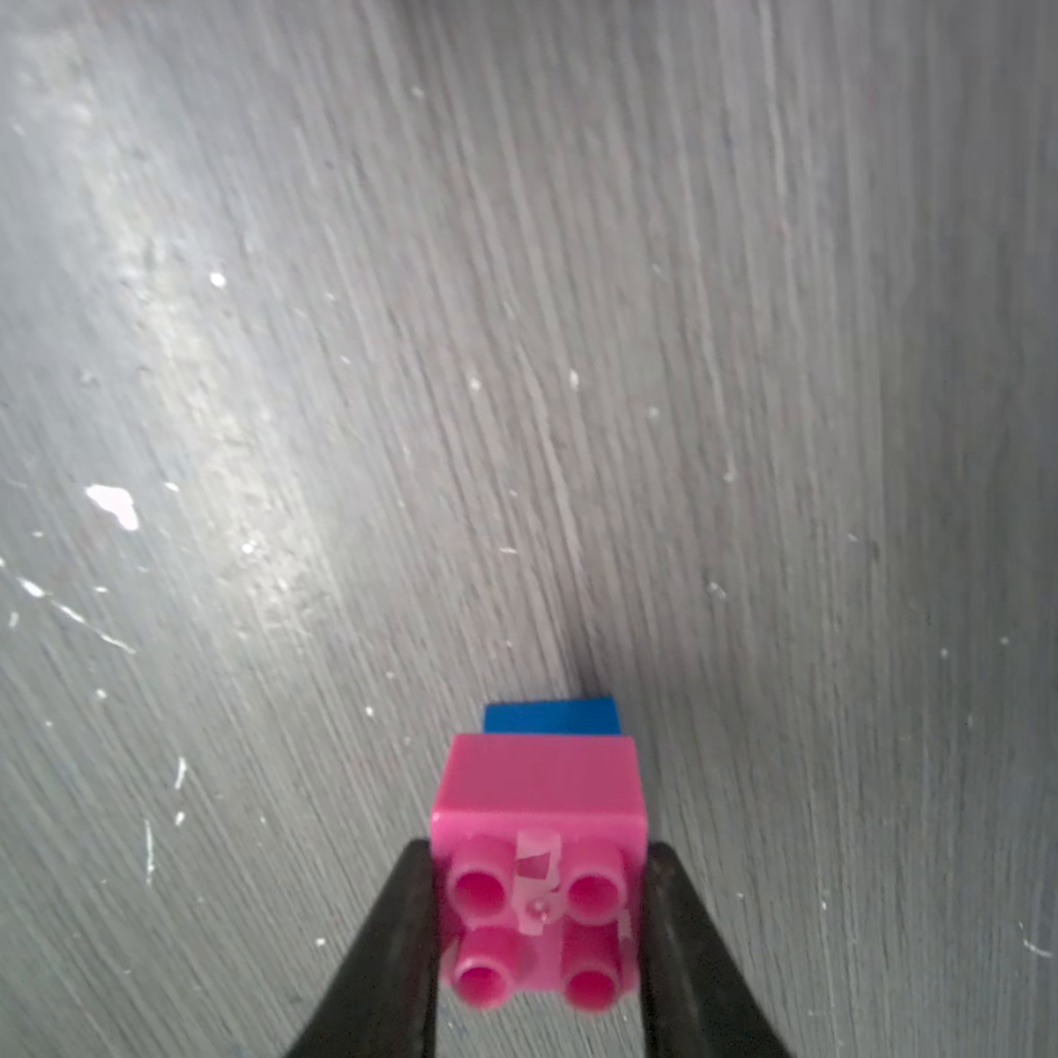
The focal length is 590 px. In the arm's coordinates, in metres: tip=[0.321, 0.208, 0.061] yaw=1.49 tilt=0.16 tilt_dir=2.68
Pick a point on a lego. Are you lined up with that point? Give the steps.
Lego: at (541, 824)
Where the gripper would land: (565, 870)
Error right in the image ≈ -0.003 m
Error up in the image ≈ 0.013 m
Image right, in the arm's axes = (cos(yaw), sin(yaw)) = (cos(1.49), sin(1.49)) = (0.081, 0.997)
Image up, in the arm's axes = (-sin(yaw), cos(yaw)) = (-0.997, 0.081)
Move = error right × image right + error up × image up = -0.003 × (0.081, 0.997) + 0.013 × (-0.997, 0.081) = (-0.013, -0.002) m
Target = tip + move = (0.321, 0.208) + (-0.013, -0.002) = (0.308, 0.206) m
Length of the move = √((-0.013)² + (-0.002)²) = 0.013 m
Lined up (within 0.02 m)? 0.013 < 0.02, so yes
